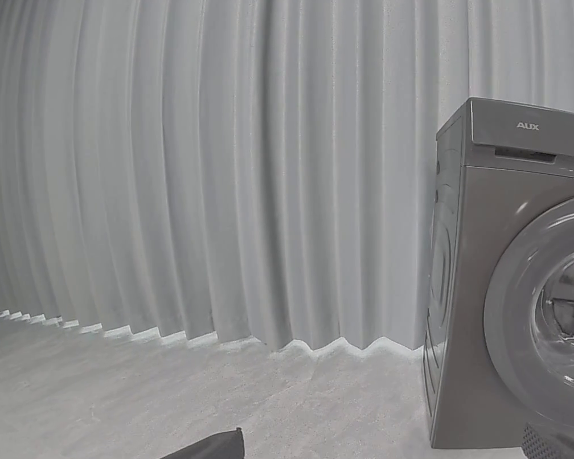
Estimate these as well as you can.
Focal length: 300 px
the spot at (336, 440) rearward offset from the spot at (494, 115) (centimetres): 26.4
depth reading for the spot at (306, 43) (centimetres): 97.5
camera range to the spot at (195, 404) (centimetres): 91.4
